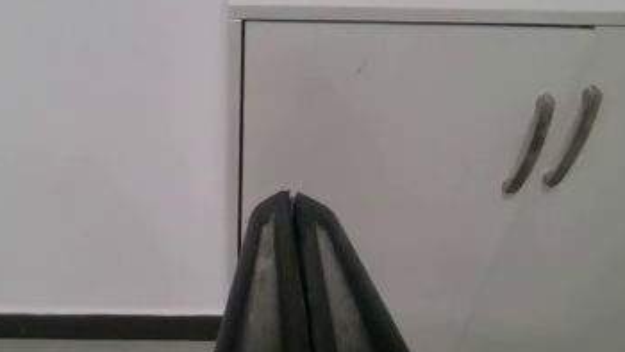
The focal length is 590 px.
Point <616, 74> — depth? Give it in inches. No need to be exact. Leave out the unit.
20
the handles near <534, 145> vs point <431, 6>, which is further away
handles near <534, 145>
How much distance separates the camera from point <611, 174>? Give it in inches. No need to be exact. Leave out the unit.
23
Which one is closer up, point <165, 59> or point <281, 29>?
point <281, 29>
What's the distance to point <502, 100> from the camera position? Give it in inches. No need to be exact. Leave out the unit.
20
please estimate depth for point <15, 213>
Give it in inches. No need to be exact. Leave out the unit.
36
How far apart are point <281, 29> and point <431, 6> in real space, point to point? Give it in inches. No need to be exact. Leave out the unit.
4
